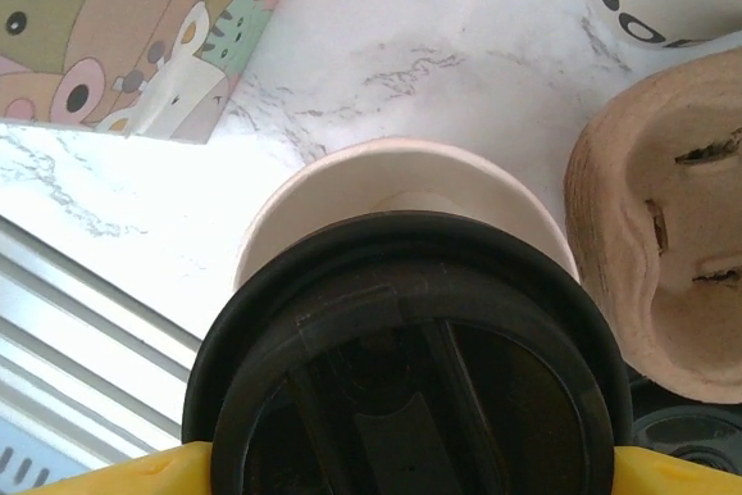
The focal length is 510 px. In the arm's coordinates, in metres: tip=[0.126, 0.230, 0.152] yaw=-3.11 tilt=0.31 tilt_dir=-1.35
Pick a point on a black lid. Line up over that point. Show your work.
Black lid: pixel (410, 413)
Going straight down, the gripper lands at: (412, 468)
Gap right in the picture ~ -0.001 m
Gap up in the picture ~ 0.014 m
Picture right, in the arm's axes = (cos(yaw), sin(yaw)) = (cos(-3.11), sin(-3.11)) = (-1.000, -0.032)
Picture up, in the arm's axes = (-sin(yaw), cos(yaw)) = (0.032, -1.000)
Move = gap right * picture right + gap up * picture up = -0.001 * (-1.000, -0.032) + 0.014 * (0.032, -1.000) = (0.001, -0.014) m
Goal = tip + move = (0.126, 0.230) + (0.001, -0.014) = (0.127, 0.216) m
Distance to move = sqrt(0.001**2 + (-0.014)**2) = 0.014 m
Lined up before moving (within 0.02 m)? 0.014 < 0.02, so yes
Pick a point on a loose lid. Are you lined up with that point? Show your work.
Loose lid: pixel (718, 432)
Going straight down, the gripper lands at: (412, 468)
Gap right in the picture ~ 0.110 m
Gap up in the picture ~ -0.038 m, ignoring height (the point only appears above the landing spot because of the viewpoint)
Picture right, in the arm's axes = (cos(yaw), sin(yaw)) = (cos(-3.11), sin(-3.11)) = (-1.000, -0.032)
Picture up, in the arm's axes = (-sin(yaw), cos(yaw)) = (0.032, -1.000)
Move = gap right * picture right + gap up * picture up = 0.110 * (-1.000, -0.032) + (-0.038) * (0.032, -1.000) = (-0.111, 0.034) m
Goal = tip + move = (0.126, 0.230) + (-0.111, 0.034) = (0.015, 0.264) m
Distance to move = sqrt((-0.111)**2 + 0.034**2) = 0.116 m
Lined up (within 0.02 m)? 0.116 >= 0.02, so no
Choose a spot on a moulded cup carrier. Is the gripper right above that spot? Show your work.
Moulded cup carrier: pixel (718, 248)
Going straight down, the gripper lands at: (412, 468)
Gap right in the picture ~ 0.107 m
Gap up in the picture ~ 0.032 m
Picture right, in the arm's axes = (cos(yaw), sin(yaw)) = (cos(-3.11), sin(-3.11)) = (-1.000, -0.032)
Picture up, in the arm's axes = (-sin(yaw), cos(yaw)) = (0.032, -1.000)
Move = gap right * picture right + gap up * picture up = 0.107 * (-1.000, -0.032) + 0.032 * (0.032, -1.000) = (-0.106, -0.035) m
Goal = tip + move = (0.126, 0.230) + (-0.106, -0.035) = (0.020, 0.195) m
Distance to move = sqrt((-0.106)**2 + (-0.035)**2) = 0.112 m
Lined up (within 0.02 m)? 0.112 >= 0.02, so no
